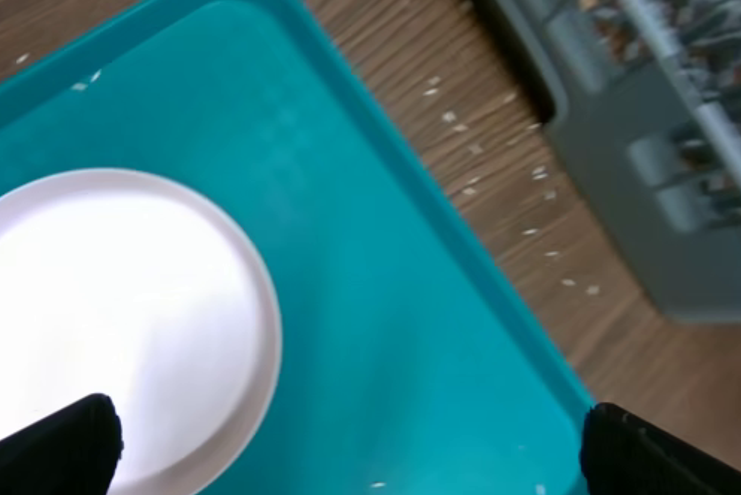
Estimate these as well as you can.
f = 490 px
Aligning the TCP with the white plate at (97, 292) requires a shift to the left.
The forward offset of the white plate from the gripper's fingertips along the gripper's axis is 162 millimetres.
